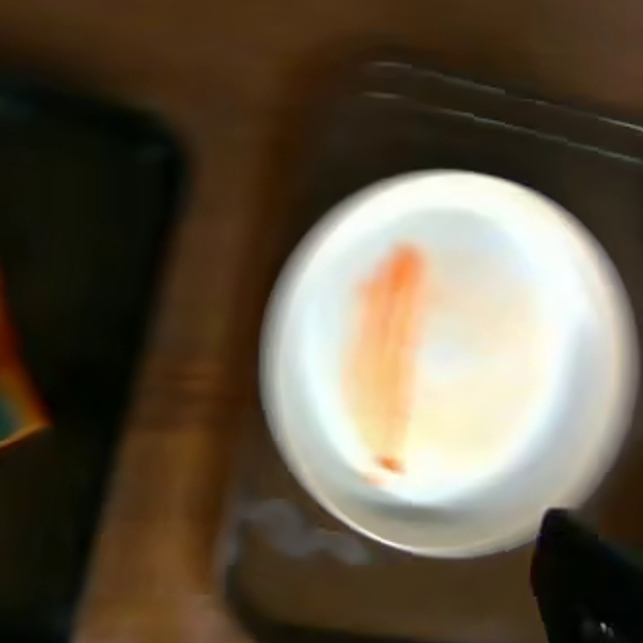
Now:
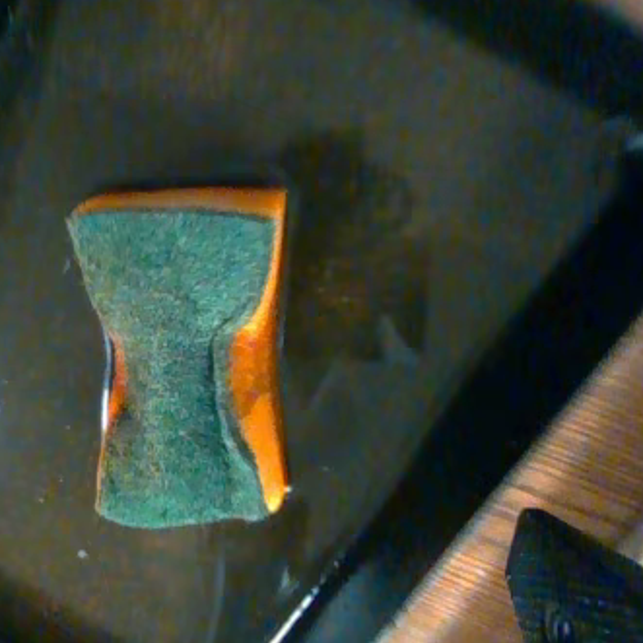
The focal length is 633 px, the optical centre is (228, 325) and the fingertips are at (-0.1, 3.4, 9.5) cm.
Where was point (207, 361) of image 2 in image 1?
out of view
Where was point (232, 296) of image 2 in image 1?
out of view
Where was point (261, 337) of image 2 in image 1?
out of view
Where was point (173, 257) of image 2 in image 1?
out of view
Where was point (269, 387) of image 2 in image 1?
[12, 351]
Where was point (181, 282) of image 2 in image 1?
out of view
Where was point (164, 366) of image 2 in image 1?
out of view
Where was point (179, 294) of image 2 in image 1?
out of view
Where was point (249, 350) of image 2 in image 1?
out of view
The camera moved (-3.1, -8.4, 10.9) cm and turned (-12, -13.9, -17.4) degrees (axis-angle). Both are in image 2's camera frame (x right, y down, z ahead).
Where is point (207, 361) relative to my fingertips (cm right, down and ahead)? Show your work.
In image 1: out of view, so can't triangulate
Depth by eye ≈ 17.5 cm
Right of the camera = (x - centre x) · depth / focal length = (207 - 228) · 17.5 / 633 = -0.6 cm
Down from the camera = (y - centre y) · depth / focal length = (361 - 325) · 17.5 / 633 = 1.0 cm
Offset = (right, down, depth) - fingertips = (-0.6, 1.0, 17.5) - (-0.1, 3.4, 9.5) = (-0.5, -2.4, 8.0) cm
Would the fingertips close on that exact spot? no
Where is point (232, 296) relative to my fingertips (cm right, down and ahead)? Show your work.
In image 1: out of view, so can't triangulate
Depth by eye ≈ 17.1 cm
Right of the camera = (x - centre x) · depth / focal length = (232 - 228) · 17.1 / 633 = 0.1 cm
Down from the camera = (y - centre y) · depth / focal length = (296 - 325) · 17.1 / 633 = -0.8 cm
Offset = (right, down, depth) - fingertips = (0.1, -0.8, 17.1) - (-0.1, 3.4, 9.5) = (0.2, -4.2, 7.6) cm
Would the fingertips close on that exact spot? no
